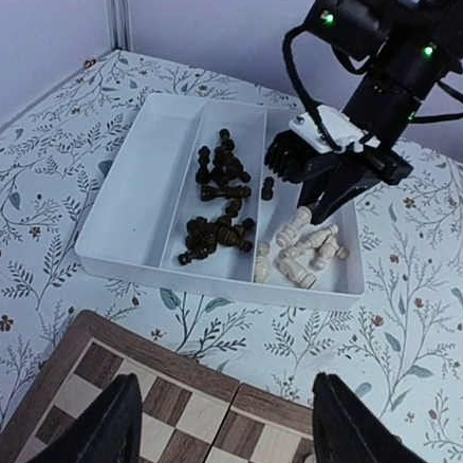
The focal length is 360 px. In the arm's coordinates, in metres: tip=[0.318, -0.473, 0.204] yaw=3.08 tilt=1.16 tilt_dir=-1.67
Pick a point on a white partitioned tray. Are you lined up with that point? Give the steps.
White partitioned tray: at (131, 238)
Where the gripper would land if lowered vertically: (208, 437)
Gap right in the image ≈ -0.082 m
Gap up in the image ≈ 0.187 m
Image right, in the arm's axes = (cos(yaw), sin(yaw)) = (cos(3.08), sin(3.08)) = (-0.998, 0.062)
Image up, in the arm's axes = (-sin(yaw), cos(yaw)) = (-0.062, -0.998)
Move = gap right × image right + gap up × image up = -0.082 × (-0.998, 0.062) + 0.187 × (-0.062, -0.998) = (0.070, -0.192) m
Goal = tip + move = (0.318, -0.473) + (0.070, -0.192) = (0.388, -0.665) m
Length of the move = √(0.070² + (-0.192)²) = 0.204 m
Lined up (within 0.02 m)? 0.204 ≥ 0.02, so no
